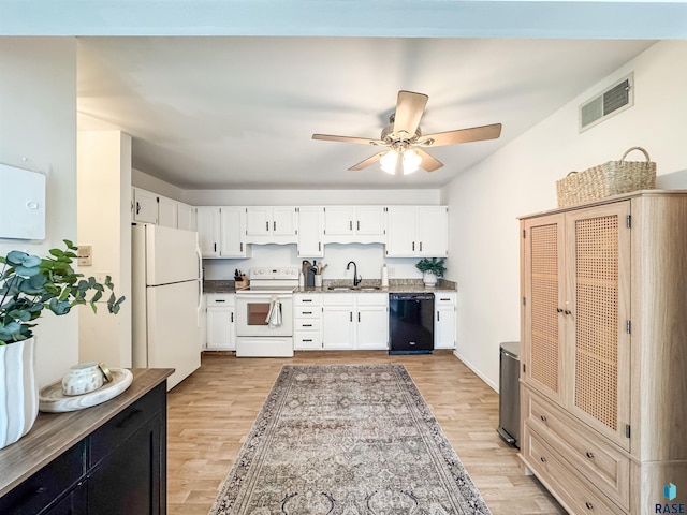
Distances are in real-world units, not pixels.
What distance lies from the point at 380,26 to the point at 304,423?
2.69 meters

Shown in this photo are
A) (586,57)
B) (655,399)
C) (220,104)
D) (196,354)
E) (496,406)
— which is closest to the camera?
(655,399)

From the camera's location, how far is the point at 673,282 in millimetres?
1197

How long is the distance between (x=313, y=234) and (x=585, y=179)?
136 inches

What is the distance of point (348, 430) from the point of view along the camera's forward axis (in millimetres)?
2416

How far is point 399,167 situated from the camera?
354cm

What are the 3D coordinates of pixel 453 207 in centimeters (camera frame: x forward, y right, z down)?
(434, 159, -72)

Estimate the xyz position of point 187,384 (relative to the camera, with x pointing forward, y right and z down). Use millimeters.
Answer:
(3375, -1752, 1427)

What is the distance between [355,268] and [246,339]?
6.32 ft

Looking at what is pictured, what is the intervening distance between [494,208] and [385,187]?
1864 millimetres

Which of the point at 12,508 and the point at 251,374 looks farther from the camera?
the point at 251,374

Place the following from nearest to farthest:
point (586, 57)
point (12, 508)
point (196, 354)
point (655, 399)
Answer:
point (12, 508) → point (655, 399) → point (586, 57) → point (196, 354)

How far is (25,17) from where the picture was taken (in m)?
0.83

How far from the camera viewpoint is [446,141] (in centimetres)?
211

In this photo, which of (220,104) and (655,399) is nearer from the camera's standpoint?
(655,399)

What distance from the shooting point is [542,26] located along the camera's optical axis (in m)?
0.84

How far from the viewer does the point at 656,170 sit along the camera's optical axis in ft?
5.03

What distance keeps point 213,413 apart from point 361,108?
113 inches

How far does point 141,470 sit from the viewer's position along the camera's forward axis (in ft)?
4.01

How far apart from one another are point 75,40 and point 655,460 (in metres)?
3.15

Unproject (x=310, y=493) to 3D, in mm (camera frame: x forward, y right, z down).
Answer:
(1780, -194, 1394)

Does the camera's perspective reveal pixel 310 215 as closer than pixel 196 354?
No

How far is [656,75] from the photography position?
5.09 feet
